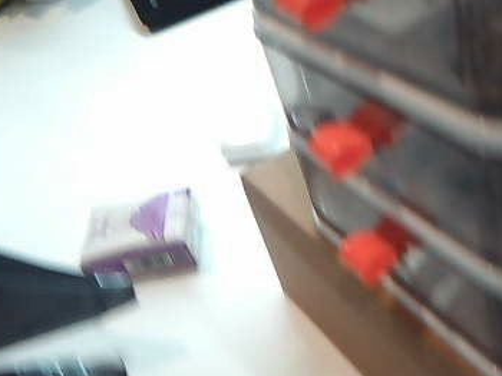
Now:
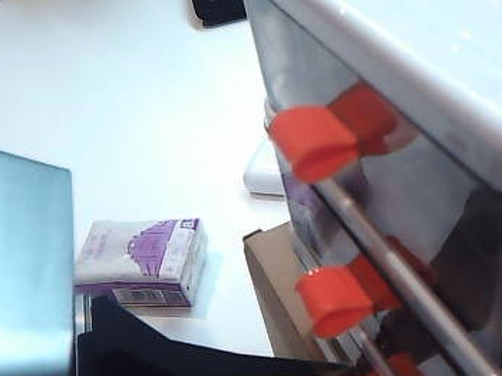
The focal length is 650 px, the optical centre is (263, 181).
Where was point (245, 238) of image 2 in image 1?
[242, 178]
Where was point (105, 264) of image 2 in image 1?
[112, 240]
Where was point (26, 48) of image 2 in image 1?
out of view
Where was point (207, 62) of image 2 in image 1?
[162, 62]
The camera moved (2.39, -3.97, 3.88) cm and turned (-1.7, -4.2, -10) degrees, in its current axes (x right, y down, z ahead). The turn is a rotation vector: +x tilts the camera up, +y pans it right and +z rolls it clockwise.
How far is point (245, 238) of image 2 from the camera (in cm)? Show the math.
In image 1: (242, 178)
Lens distortion: small
Without the rotation = (242, 178) rotated by (1.7, 4.2, 10) degrees = (292, 159)
Parallax in y = 159 − 238 = -79 px
Pixels from centre = 159 − 181 = -22 px
Depth = (focal length × move down − pixels from centre × move ahead) ÷ parallax = (650 × (-3.97) − (-22) × 3.88) ÷ (-79) = (-2580.5 − (-85.36)) ÷ (-79) = -2495.14 ÷ (-79) = 31.6 cm
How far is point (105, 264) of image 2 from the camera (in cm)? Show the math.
In image 1: (112, 240)
Lens distortion: small
Without the rotation = (112, 240) rotated by (1.7, 4.2, 10) degrees = (155, 197)
Parallax in y = 197 − 264 = -67 px
Pixels from centre = 197 − 181 = 16 px
Depth = (focal length × move down − pixels from centre × move ahead) ÷ parallax = (650 × (-3.97) − 16 × 3.88) ÷ (-67) = (-2580.5 − 62.08) ÷ (-67) = -2642.58 ÷ (-67) = 39.4 cm
